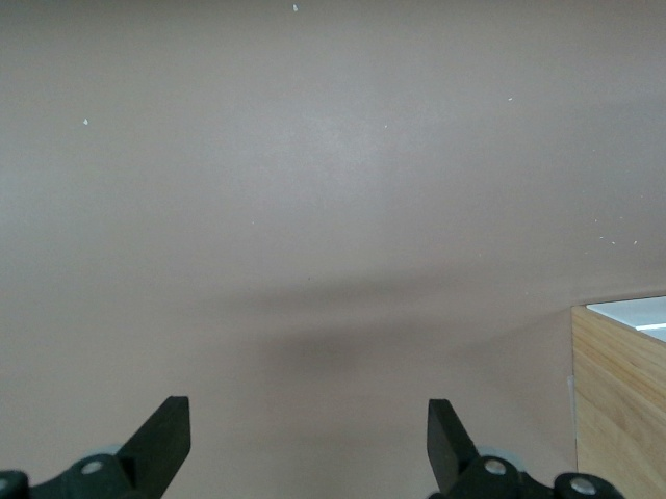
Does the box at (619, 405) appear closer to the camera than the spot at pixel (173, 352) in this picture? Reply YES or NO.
YES
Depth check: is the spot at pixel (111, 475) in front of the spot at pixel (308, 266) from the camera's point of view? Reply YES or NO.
YES
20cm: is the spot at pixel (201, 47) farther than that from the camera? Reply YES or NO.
YES
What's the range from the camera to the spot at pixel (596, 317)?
Around 51.1cm.
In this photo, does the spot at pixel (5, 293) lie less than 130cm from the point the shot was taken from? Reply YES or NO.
YES
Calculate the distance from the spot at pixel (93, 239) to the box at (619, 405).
Around 71.8cm.
